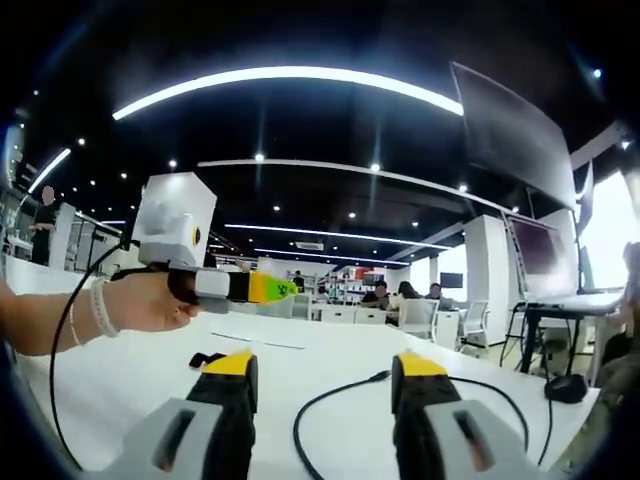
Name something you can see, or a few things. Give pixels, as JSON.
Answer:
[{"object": "charging cable", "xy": [379, 377]}]

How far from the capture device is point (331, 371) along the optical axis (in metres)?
0.394

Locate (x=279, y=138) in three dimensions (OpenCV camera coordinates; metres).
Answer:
(-0.602, -1.630, 2.574)

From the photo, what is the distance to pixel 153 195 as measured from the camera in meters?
2.575

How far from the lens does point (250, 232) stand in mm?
5533

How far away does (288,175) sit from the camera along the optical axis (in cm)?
345.7

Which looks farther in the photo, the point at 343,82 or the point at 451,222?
the point at 451,222

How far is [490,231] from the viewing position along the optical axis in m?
3.128

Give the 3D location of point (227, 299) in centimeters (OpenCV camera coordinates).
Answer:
(-8.9, 4.1, 18.0)

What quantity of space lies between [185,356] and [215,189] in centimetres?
438.6

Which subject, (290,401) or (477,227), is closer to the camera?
(290,401)

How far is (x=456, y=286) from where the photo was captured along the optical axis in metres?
3.822

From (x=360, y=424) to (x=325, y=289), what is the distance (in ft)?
17.562

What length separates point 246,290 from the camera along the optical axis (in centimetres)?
18.2

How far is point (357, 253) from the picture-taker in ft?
18.245

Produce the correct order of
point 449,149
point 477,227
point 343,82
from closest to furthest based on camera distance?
1. point 343,82
2. point 449,149
3. point 477,227

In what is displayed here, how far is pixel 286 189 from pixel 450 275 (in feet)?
12.631

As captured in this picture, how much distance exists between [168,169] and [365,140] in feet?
11.032
